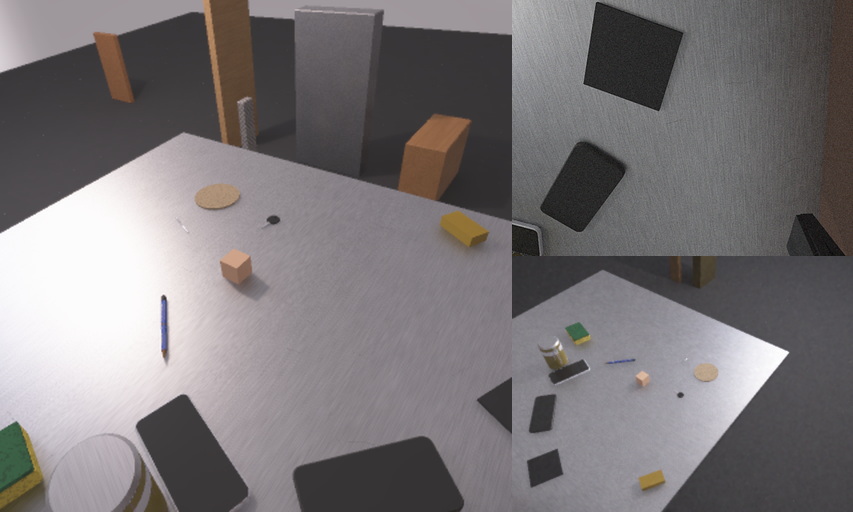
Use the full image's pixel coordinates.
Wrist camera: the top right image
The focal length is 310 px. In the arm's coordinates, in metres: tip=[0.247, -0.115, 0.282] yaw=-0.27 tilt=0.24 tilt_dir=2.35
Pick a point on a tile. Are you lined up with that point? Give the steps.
Tile: pixel (630, 56)
Going straight down, the gripper lands at: (708, 55)
Gap right in the picture ~ -0.081 m
Gap up in the picture ~ -0.002 m
Picture right, in the arm's axes = (cos(yaw), sin(yaw)) = (cos(-0.27), sin(-0.27)) = (0.964, -0.267)
Picture up, in the arm's axes = (-sin(yaw), cos(yaw)) = (0.267, 0.964)
Move = gap right * picture right + gap up * picture up = -0.081 * (0.964, -0.267) + (-0.002) * (0.267, 0.964) = (-0.079, 0.020) m
New position = tip + move = (0.247, -0.115) + (-0.079, 0.020) = (0.168, -0.095) m
Length of the move = sqrt((-0.079)**2 + 0.020**2) = 0.081 m
Lined up (within 0.02 m)? 0.081 >= 0.02, so no
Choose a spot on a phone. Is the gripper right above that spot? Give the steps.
Phone: pixel (582, 186)
Going straight down, the gripper lands at: (708, 55)
Gap right in the picture ~ -0.165 m
Gap up in the picture ~ -0.179 m
Picture right, in the arm's axes = (cos(yaw), sin(yaw)) = (cos(-0.27), sin(-0.27)) = (0.964, -0.267)
Picture up, in the arm's axes = (-sin(yaw), cos(yaw)) = (0.267, 0.964)
Move = gap right * picture right + gap up * picture up = -0.165 * (0.964, -0.267) + (-0.179) * (0.267, 0.964) = (-0.207, -0.129) m
New position = tip + move = (0.247, -0.115) + (-0.207, -0.129) = (0.040, -0.244) m
Length of the move = sqrt((-0.207)**2 + (-0.129)**2) = 0.244 m
Lined up (within 0.02 m)? 0.244 >= 0.02, so no
